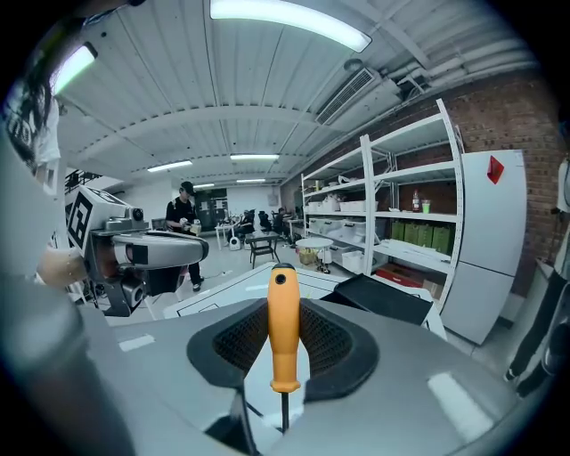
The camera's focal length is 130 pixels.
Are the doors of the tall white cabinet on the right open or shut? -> They look shut.
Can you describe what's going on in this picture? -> A wide fisheye view shows a bright workshop with a white metal ceiling, long lights and a brick wall on the right. In the foreground, a tool with an orange handle stands between dark gripper pads, with a robot arm off to the left. Further back there are white storage shelves, tables and a person in dark clothes standing.
Give the depth of point <194, 164> relative to the camera. -> about 3.59 m
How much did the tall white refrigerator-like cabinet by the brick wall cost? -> I can't tell its price from the photo.
Distance from camera to the box near <383, 298>: does it exceed 0.5 m? -> nope
